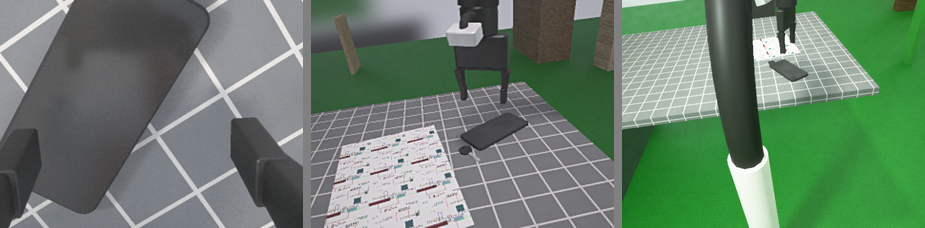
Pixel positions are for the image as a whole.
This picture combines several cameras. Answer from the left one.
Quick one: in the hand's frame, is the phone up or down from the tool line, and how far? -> 0.4 cm up.
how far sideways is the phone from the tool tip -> For the phone: 1.5 cm to the left.
